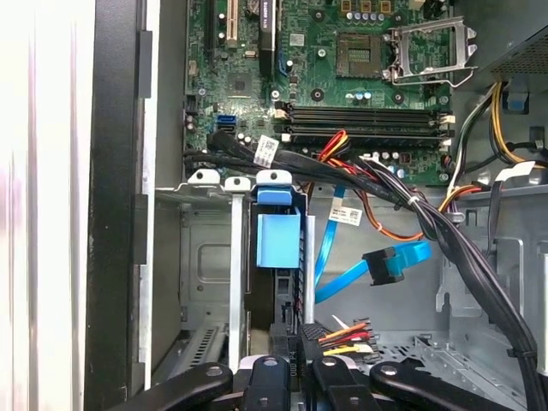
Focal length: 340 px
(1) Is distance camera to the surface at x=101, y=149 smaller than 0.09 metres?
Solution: no
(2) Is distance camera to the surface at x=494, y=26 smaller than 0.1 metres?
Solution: no
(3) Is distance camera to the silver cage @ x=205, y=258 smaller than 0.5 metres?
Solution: yes
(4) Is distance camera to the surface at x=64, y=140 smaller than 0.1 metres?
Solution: no
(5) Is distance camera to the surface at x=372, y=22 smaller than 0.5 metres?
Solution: yes
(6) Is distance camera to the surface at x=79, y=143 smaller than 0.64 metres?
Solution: yes
